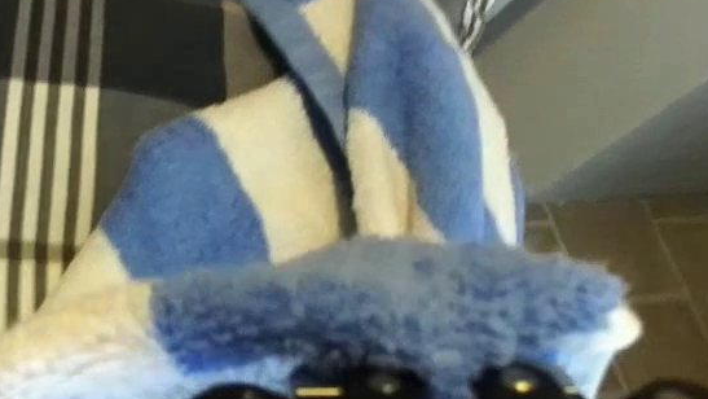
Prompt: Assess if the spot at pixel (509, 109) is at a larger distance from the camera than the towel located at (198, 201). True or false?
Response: true

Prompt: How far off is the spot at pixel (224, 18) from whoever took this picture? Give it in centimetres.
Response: The spot at pixel (224, 18) sits about 45.4 centimetres away.

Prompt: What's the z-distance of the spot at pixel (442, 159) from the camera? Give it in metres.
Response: About 0.417 metres from the camera.

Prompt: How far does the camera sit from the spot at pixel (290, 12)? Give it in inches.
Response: It's roughly 18.1 inches from the lens.

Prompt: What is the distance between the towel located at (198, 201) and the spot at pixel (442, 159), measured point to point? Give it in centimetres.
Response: They're about 11.2 centimetres apart.

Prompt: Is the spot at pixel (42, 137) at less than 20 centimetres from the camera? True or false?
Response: false

